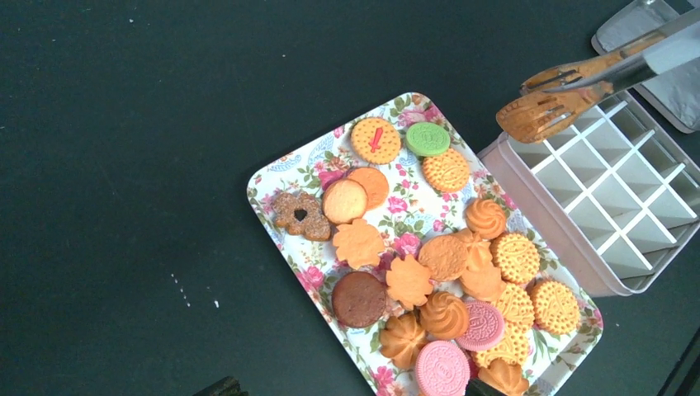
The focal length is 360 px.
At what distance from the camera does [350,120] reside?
0.362m

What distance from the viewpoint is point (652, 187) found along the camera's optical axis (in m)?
0.360

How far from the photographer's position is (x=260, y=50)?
0.368 m

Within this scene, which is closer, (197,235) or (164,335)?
(164,335)

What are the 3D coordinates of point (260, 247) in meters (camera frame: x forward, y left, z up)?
(0.301, 0.078, -0.039)

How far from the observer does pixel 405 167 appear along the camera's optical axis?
35.5cm

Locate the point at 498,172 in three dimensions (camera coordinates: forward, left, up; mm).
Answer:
(350, -142, 28)

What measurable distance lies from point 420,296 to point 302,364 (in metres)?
0.108

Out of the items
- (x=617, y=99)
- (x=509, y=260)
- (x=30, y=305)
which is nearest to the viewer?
(x=30, y=305)

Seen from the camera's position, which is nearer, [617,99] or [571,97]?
[571,97]

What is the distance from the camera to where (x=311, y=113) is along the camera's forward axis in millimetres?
356

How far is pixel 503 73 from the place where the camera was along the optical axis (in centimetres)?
43.2

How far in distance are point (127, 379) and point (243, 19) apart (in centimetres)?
34.5

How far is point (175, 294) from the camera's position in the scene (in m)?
0.275

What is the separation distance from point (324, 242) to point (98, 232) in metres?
0.178

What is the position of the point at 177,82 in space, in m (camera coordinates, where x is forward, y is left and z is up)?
(0.336, 0.165, 0.111)

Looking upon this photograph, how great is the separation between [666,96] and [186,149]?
602 millimetres

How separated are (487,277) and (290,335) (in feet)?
0.570

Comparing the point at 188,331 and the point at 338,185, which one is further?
the point at 338,185

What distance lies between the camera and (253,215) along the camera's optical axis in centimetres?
31.0

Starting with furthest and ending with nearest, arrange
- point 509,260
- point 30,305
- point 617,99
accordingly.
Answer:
point 617,99
point 509,260
point 30,305

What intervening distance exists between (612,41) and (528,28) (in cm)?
13.1

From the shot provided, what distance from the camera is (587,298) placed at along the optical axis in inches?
13.12
